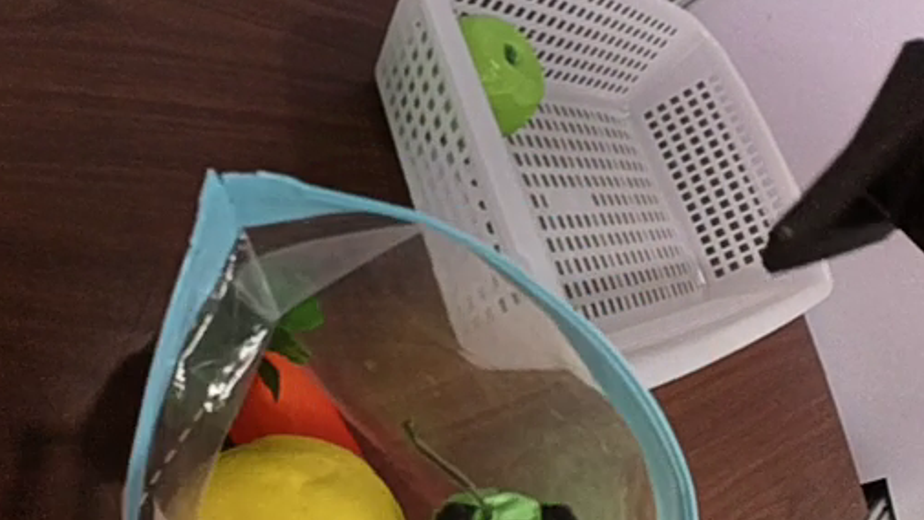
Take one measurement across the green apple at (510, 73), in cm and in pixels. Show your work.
Real size ≈ 6.3 cm
Edge pixels: (488, 17), (529, 119)
Apparent size = √((529 - 488)² + (119 - 17)²) = 110 px
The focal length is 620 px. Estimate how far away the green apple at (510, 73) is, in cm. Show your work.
Depth = focal length · real size / apparent size = 620 · 6.3 / 110 = 35.5 cm
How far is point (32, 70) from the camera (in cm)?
22.2
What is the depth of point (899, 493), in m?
0.59
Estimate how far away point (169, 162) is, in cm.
25.5
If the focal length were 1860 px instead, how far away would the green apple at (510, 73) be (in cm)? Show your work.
Depth = focal length · real size / apparent size = 1860 · 6.3 / 110 = 106.5 cm
